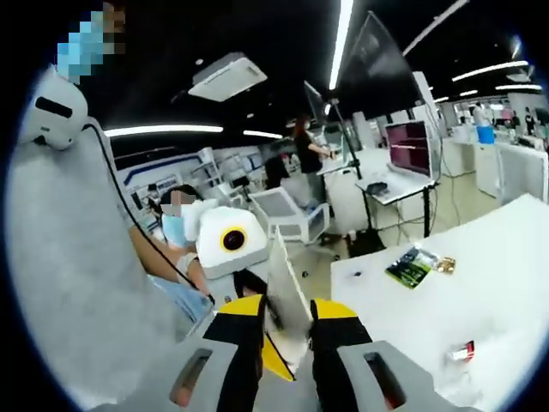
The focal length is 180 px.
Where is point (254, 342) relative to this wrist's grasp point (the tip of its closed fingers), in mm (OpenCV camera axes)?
(-25, -1, -64)

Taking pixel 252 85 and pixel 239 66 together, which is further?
pixel 252 85

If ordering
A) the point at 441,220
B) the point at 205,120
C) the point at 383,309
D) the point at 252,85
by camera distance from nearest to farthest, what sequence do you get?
the point at 383,309, the point at 441,220, the point at 252,85, the point at 205,120

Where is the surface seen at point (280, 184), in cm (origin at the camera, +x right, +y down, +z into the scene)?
(-4.3, -25.6, 149.2)

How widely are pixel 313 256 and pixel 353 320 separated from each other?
1.882 m

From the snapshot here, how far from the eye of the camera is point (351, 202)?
1790 mm

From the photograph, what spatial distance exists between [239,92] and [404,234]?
10.128ft

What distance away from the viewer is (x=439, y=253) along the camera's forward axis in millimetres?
375

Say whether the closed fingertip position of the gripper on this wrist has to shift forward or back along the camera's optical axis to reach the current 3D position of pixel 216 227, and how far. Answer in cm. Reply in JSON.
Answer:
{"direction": "forward", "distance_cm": 3.4}

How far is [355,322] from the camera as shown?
0.251 ft

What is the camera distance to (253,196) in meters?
1.512

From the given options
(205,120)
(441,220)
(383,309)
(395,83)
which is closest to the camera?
(383,309)

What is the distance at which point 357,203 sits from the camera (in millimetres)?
1768

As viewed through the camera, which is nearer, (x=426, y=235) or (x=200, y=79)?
(x=426, y=235)

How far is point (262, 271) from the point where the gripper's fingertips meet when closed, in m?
0.073

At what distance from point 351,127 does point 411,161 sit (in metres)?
4.560

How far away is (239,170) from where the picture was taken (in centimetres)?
542.2

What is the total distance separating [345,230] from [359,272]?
154.8 cm

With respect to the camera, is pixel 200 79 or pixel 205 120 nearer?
pixel 200 79

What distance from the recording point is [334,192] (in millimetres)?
1827

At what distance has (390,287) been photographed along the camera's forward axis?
0.366 meters

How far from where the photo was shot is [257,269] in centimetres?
19.1

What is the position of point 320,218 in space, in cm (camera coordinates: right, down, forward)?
(30.7, 3.0, 161.1)

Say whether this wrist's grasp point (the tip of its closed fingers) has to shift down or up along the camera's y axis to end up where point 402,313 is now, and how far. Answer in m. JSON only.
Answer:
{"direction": "down", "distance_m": 0.154}

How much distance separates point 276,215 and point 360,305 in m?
1.314

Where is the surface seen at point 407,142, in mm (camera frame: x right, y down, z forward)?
(515, -309, 597)

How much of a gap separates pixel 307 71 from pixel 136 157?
14.712 feet
